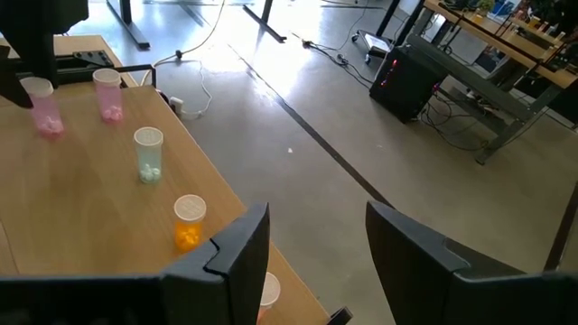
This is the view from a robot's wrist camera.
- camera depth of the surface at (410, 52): 2.43 m.
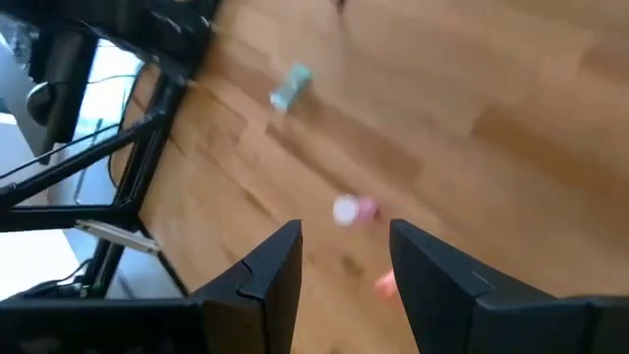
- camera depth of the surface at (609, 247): 0.26 m.
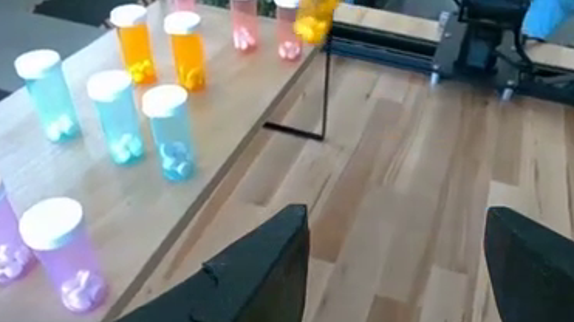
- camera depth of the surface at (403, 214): 0.53 m.
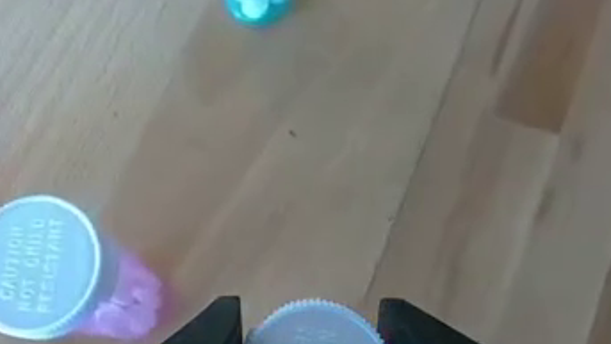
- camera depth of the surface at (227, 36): 0.19 m.
